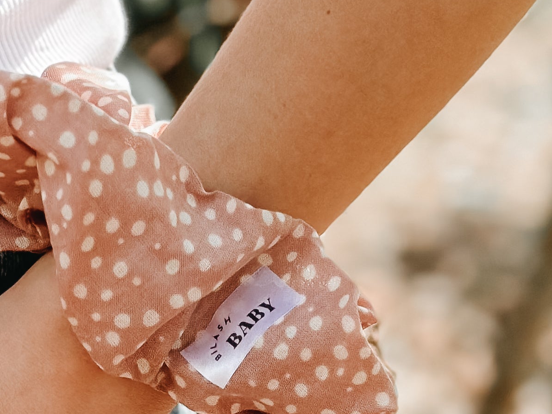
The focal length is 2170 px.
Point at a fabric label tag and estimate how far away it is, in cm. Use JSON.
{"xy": [241, 325], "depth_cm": 53.0}
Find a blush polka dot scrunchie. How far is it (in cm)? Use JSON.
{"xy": [145, 259], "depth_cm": 51.3}
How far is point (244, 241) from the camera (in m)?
0.515
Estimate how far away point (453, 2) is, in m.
0.508
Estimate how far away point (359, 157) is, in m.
0.527
